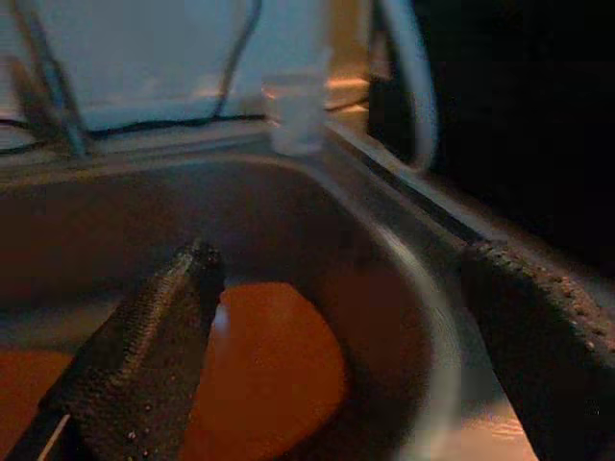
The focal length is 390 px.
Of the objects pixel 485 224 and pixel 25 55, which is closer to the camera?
pixel 485 224

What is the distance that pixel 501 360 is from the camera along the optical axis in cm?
8.4

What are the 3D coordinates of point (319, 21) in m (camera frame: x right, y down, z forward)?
(0.014, -0.247, 0.452)

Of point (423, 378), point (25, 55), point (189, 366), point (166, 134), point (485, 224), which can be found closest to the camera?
point (189, 366)

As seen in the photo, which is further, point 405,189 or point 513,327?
point 405,189

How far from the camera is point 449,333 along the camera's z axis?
18.6 cm

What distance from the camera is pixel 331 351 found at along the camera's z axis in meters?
0.361

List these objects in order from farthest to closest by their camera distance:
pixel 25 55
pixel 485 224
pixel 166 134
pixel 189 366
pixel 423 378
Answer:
pixel 166 134
pixel 25 55
pixel 485 224
pixel 423 378
pixel 189 366

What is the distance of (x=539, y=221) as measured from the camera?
0.235 meters

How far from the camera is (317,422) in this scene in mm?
309

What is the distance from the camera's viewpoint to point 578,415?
0.063m

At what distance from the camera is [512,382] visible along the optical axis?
80 mm

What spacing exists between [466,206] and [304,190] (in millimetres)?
150

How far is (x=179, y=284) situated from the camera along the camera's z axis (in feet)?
0.254

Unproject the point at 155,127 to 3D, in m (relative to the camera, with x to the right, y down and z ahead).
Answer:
(-0.178, -0.124, 0.457)

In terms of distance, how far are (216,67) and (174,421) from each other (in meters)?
0.454

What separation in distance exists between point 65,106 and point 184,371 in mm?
395

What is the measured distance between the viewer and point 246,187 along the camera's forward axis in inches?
16.19

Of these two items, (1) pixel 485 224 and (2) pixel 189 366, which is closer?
(2) pixel 189 366

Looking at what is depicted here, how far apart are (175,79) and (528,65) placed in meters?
0.370

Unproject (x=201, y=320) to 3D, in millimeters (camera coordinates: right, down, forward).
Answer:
(-23, 19, 86)

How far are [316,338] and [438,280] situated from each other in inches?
7.17

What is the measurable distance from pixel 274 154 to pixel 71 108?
20.2 cm
